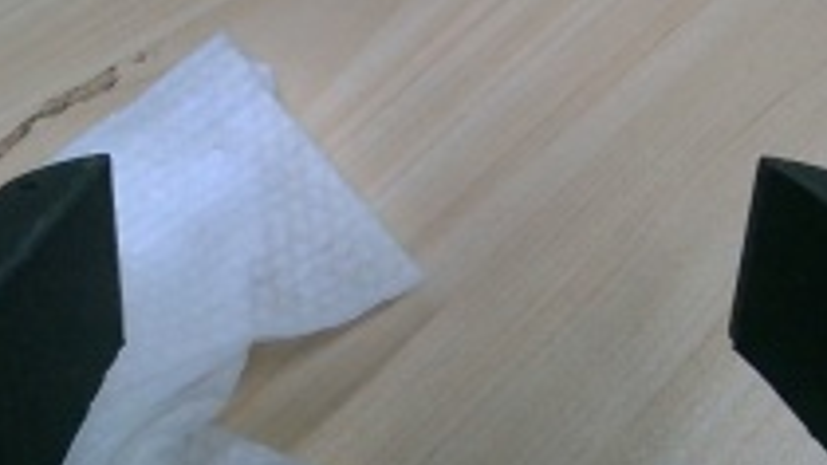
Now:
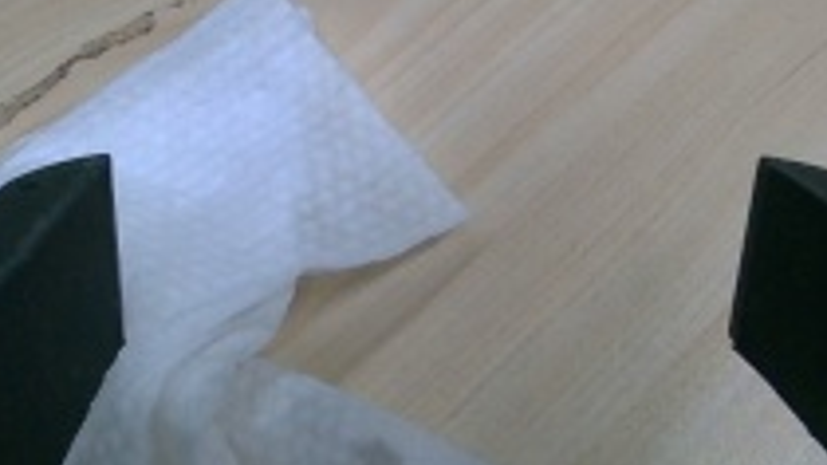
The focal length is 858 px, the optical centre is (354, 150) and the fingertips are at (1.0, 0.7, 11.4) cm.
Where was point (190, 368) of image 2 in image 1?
[138, 443]
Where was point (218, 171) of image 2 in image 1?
[174, 235]
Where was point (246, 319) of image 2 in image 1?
[197, 390]
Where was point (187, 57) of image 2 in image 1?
[144, 117]
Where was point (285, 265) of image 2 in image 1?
[238, 333]
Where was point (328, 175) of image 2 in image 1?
[284, 238]
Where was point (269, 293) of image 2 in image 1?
[222, 362]
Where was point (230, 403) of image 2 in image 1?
out of view
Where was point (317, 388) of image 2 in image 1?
[268, 457]
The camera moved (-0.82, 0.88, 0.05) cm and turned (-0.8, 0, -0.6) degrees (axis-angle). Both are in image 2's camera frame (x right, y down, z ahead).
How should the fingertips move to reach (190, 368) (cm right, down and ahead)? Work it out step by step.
Same point in image 1: (138, 443)
Lens distortion: small
Without the rotation = (138, 443) rotated by (0.8, 0, 0.6) degrees = (136, 427)
Shift in y = 427 - 368 = 59 px
Pixels from centre = 427 - 150 = 277 px
Depth = (focal length × move down - pixels from centre × move ahead) / shift = (858 × 0.88 - 277 × 0.05) / 59 = (755.04 - 13.85) / 59 = 741.19 / 59 = 12.6 cm
Right of the camera = (x - centre x) × depth / focal length = (190 - 354) × 12.6 / 858 = -2.4 cm
Down from the camera = (y - centre y) × depth / focal length = (368 - 150) × 12.6 / 858 = 3.2 cm
From the fingertips = (right, down, depth) - fingertips = (-2.4, 3.2, 12.6) - (1.0, 0.7, 11.4) = (-3.4, 2.5, 1.2) cm
Would the fingertips close on that exact spot? no
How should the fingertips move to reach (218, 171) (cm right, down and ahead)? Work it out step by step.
Same point in image 1: (174, 235)
Lens distortion: small
Without the rotation = (174, 235) rotated by (0.8, 0, 0.6) degrees = (173, 221)
Shift in y = 221 - 171 = 50 px
Pixels from centre = 221 - 150 = 71 px
Depth = (focal length × move down - pixels from centre × move ahead) / shift = (858 × 0.88 - 71 × 0.05) / 50 = (755.04 - 3.55) / 50 = 751.49 / 50 = 15.0 cm
Right of the camera = (x - centre x) × depth / focal length = (218 - 354) × 15.0 / 858 = -2.4 cm
Down from the camera = (y - centre y) × depth / focal length = (171 - 150) × 15.0 / 858 = 0.4 cm
From the fingertips = (right, down, depth) - fingertips = (-2.4, 0.4, 15.0) - (1.0, 0.7, 11.4) = (-3.4, -0.3, 3.6) cm
Would the fingertips close on that exact spot? no
